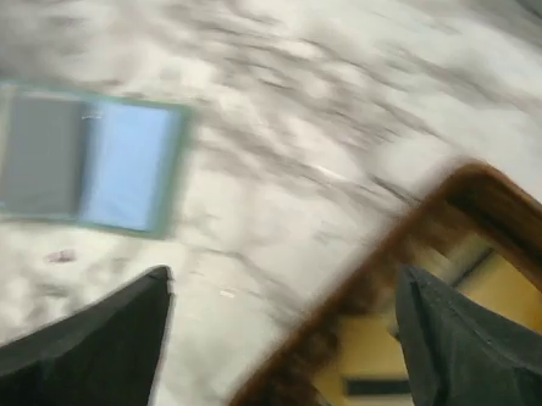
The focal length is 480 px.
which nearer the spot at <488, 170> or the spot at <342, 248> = spot at <488, 170>
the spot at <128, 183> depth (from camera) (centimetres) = 38
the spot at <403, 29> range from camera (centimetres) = 35
